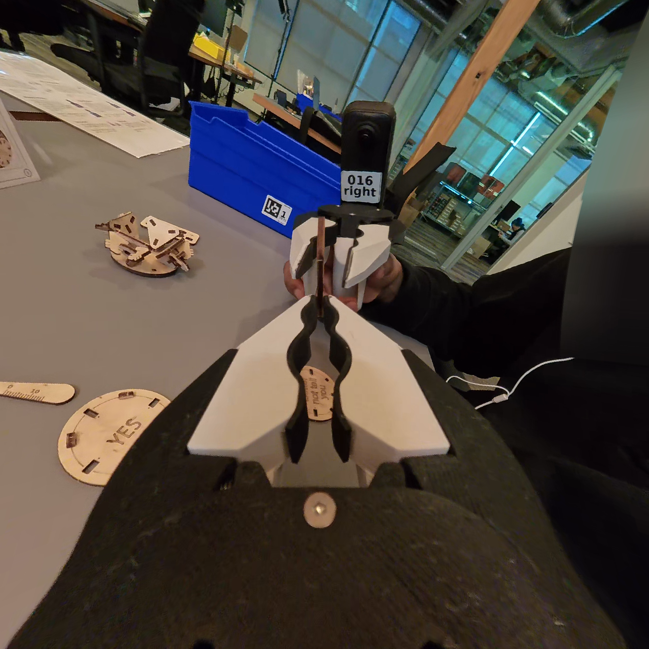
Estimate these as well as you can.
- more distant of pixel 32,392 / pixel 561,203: Pixel 561,203.
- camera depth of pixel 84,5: 134.7 centimeters.
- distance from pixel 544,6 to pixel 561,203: 194.4 centimeters.
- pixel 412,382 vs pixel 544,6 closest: Pixel 412,382.
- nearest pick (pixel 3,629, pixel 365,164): Pixel 3,629.
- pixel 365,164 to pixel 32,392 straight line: 28.4 centimeters.
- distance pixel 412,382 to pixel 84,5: 237.0 centimeters.
